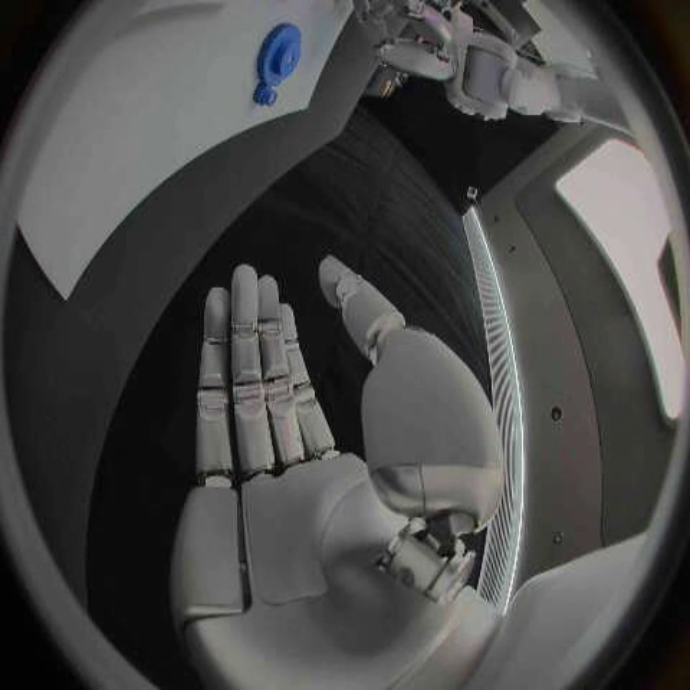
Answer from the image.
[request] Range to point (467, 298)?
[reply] roughly 1.49 meters
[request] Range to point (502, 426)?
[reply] roughly 1.12 meters
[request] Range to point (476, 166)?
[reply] roughly 1.70 meters
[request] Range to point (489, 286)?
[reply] roughly 1.64 meters
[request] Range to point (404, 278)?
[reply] roughly 1.03 meters
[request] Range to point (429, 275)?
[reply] roughly 1.20 meters
